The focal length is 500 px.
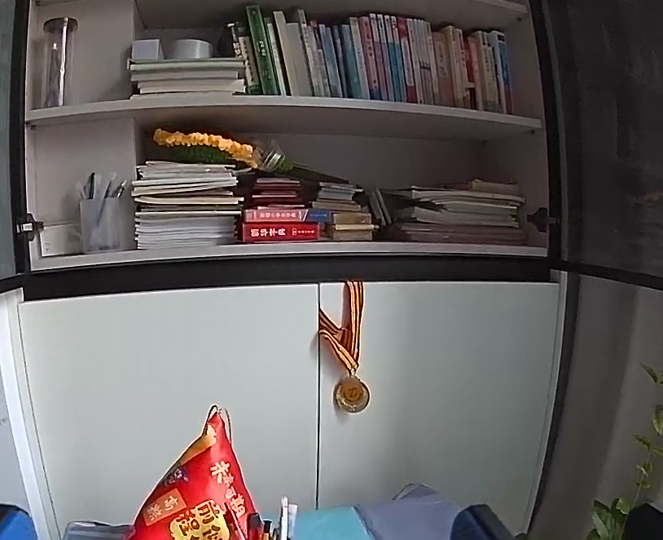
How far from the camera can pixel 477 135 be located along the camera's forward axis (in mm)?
1123

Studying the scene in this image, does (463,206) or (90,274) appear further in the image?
(463,206)

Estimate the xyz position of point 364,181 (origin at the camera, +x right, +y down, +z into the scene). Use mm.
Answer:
(81, -212, 1184)

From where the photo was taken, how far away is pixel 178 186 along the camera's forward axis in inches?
32.98

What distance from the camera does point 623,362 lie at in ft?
2.871

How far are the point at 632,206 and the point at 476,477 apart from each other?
638mm

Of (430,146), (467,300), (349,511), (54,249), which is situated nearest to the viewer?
(349,511)

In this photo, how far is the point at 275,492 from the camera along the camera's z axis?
86.8 centimetres

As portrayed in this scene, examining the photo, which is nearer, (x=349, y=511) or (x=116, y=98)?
(x=349, y=511)

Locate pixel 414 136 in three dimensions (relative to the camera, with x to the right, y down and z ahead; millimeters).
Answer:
(205, -326, 1179)

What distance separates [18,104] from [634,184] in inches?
42.62

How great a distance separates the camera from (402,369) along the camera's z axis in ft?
2.975

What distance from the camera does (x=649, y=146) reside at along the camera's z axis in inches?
29.29

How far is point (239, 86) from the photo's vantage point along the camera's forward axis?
852 millimetres

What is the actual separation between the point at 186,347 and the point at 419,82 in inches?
28.75

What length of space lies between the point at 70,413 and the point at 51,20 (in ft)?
2.406

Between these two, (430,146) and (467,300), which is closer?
(467,300)

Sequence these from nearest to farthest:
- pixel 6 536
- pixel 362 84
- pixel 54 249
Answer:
pixel 6 536, pixel 54 249, pixel 362 84

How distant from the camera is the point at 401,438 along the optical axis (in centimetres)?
92.2

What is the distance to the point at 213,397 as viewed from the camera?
32.38 inches

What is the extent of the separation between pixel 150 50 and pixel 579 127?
0.838 m

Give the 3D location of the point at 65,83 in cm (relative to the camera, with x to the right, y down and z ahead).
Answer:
(-45.8, -36.2, 77.5)

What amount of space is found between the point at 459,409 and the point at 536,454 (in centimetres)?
26.1
